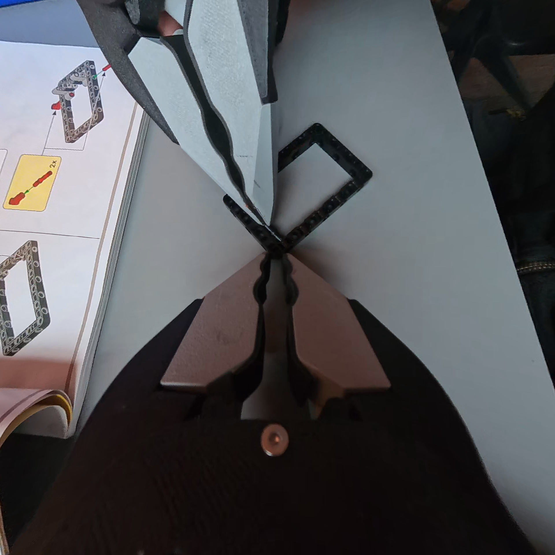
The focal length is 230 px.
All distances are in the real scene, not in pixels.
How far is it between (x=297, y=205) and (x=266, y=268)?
60 millimetres

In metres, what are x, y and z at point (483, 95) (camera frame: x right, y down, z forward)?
(0.843, -0.747, 0.954)

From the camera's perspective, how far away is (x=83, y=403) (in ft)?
0.460

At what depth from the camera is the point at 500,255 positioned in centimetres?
15.2

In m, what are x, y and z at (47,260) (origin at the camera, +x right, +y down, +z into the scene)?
(-0.149, -0.011, 0.151)

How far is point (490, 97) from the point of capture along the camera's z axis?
0.948m

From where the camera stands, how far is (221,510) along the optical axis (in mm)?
41

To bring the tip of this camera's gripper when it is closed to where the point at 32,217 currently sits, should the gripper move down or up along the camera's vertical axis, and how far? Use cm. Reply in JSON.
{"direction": "up", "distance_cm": 2.5}

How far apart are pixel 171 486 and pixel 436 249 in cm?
17.6

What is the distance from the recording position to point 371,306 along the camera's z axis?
0.485 feet

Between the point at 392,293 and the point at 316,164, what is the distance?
0.337ft

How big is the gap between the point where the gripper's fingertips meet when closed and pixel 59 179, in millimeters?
161

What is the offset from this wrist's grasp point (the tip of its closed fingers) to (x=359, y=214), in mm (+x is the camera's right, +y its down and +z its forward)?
(56, -28, 6)

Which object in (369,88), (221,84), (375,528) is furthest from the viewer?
(369,88)

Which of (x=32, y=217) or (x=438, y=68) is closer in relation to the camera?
(x=32, y=217)

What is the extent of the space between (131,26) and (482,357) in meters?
0.247

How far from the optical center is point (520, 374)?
0.139m

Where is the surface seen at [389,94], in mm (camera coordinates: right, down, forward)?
(84, -138, 175)

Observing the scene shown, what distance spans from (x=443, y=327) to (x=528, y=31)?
32.4 centimetres

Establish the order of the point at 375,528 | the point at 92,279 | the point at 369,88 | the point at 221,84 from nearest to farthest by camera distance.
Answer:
the point at 375,528
the point at 221,84
the point at 92,279
the point at 369,88

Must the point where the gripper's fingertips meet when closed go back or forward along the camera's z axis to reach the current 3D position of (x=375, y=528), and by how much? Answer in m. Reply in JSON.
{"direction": "back", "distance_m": 0.113}

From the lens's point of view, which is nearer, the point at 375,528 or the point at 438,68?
the point at 375,528

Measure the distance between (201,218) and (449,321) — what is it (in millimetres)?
174

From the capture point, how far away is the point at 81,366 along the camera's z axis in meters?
0.138

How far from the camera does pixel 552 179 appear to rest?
0.594 ft

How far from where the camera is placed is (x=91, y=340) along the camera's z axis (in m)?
0.143

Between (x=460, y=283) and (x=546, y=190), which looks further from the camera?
(x=546, y=190)
